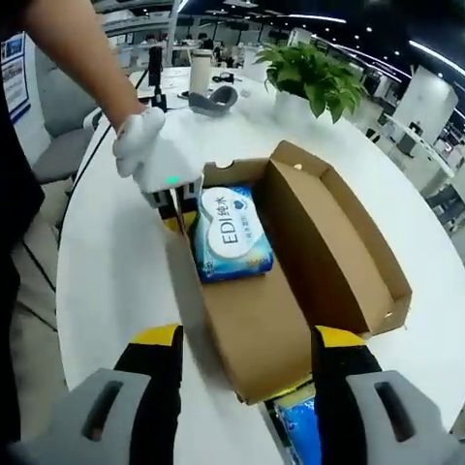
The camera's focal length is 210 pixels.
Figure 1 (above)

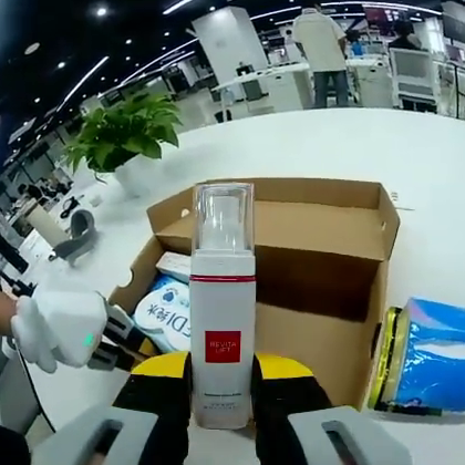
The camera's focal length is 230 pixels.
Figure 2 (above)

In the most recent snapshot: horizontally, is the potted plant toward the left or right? left
